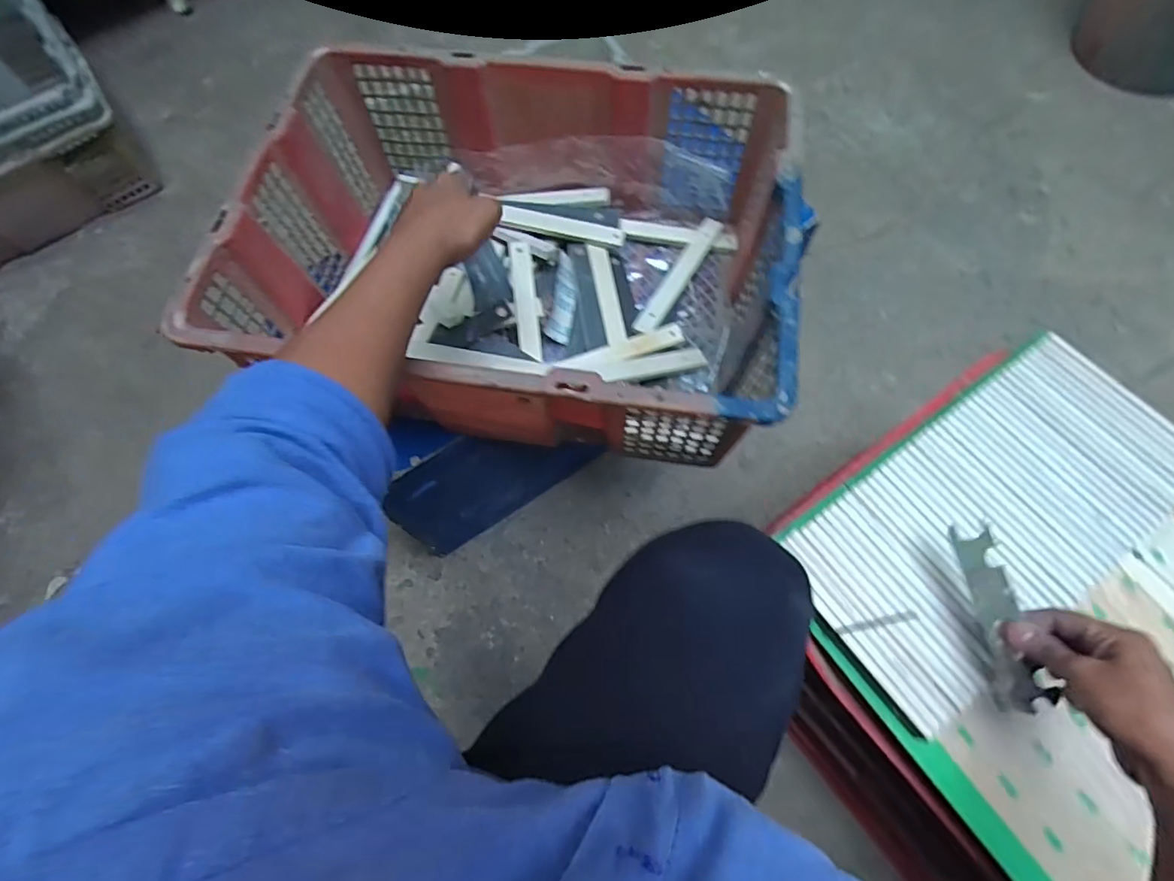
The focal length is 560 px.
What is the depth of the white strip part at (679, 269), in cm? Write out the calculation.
Endpoints: (716, 221), (640, 333)
Real span ≈ 14.8 cm
Apparent span = √((716 − 640)² + (333 − 221)²) = 135 px
Distance from the camera = focal length × real span ÷ apparent span = 560 × 14.8 ÷ 135 = 61.4 cm
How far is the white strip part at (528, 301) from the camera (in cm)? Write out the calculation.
Endpoints: (519, 241), (533, 359)
Real span ≈ 11.9 cm
Apparent span = √((533 − 519)² + (359 − 241)²) = 119 px
Distance from the camera = focal length × real span ÷ apparent span = 560 × 11.9 ÷ 119 = 56.0 cm
